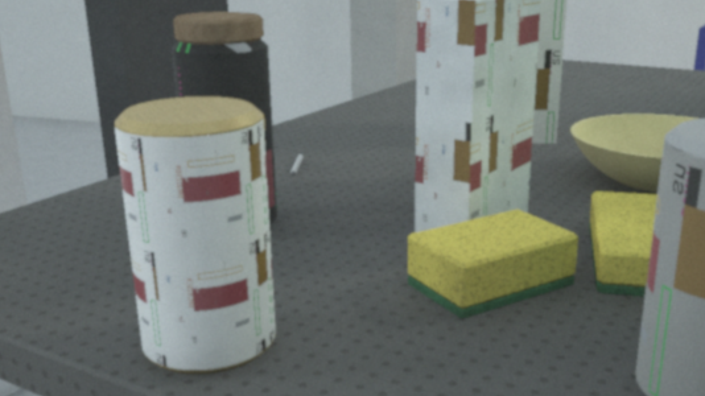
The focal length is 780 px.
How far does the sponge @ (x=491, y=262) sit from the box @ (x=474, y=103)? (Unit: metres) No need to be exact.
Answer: 0.10 m
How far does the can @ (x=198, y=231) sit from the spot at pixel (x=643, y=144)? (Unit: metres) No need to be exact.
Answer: 0.49 m
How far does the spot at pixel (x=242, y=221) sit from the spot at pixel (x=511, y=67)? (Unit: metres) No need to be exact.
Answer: 0.23 m
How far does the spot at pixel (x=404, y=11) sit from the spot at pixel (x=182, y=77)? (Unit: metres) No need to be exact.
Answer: 1.91 m
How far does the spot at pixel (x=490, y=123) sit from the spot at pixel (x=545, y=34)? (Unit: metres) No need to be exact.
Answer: 0.29 m
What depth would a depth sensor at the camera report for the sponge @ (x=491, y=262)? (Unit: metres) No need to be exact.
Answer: 0.42 m
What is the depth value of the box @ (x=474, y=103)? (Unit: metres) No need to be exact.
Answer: 0.47 m
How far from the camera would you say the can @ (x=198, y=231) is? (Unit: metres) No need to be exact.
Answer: 0.35 m
